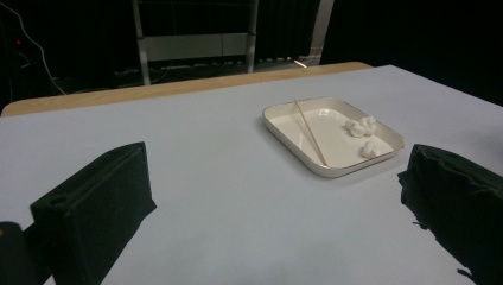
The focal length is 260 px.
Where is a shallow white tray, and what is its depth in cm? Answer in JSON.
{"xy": [328, 112], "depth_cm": 41.1}
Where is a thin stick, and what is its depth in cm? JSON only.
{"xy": [313, 137], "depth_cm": 34.6}
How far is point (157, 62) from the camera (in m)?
1.97
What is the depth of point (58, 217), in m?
0.05
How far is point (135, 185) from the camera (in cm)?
7.8
